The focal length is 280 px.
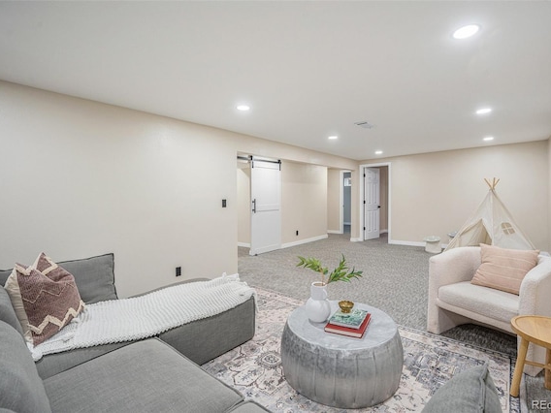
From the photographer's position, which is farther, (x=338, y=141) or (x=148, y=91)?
(x=338, y=141)

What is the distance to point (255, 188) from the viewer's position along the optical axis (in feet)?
20.5

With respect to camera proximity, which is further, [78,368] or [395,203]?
[395,203]

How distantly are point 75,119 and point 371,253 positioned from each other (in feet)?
18.2

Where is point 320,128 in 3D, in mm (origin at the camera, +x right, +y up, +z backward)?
(683, 1174, -4266)

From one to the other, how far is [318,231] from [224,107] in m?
5.51

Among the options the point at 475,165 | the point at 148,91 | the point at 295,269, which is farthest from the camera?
the point at 475,165

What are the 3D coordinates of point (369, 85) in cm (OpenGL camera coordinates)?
(88, 114, -266)

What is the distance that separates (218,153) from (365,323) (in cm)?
321

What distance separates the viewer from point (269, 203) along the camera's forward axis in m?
6.57

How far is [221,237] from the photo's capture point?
4.29m

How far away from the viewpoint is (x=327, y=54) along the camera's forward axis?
2.09 m

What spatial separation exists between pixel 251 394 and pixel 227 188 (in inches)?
117

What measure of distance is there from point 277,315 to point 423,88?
268 centimetres

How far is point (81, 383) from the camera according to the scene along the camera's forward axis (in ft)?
4.32

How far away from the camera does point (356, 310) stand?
6.50 ft

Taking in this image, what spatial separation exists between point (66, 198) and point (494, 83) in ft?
14.0

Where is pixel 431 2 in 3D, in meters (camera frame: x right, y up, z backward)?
(0.84, 1.10, -1.51)

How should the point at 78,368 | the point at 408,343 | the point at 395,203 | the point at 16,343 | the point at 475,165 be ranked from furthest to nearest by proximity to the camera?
the point at 395,203
the point at 475,165
the point at 408,343
the point at 78,368
the point at 16,343

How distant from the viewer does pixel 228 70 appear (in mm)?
2371

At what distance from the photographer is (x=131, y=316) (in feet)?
6.66

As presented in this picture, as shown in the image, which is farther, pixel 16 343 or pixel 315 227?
pixel 315 227

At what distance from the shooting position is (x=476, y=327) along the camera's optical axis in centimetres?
262
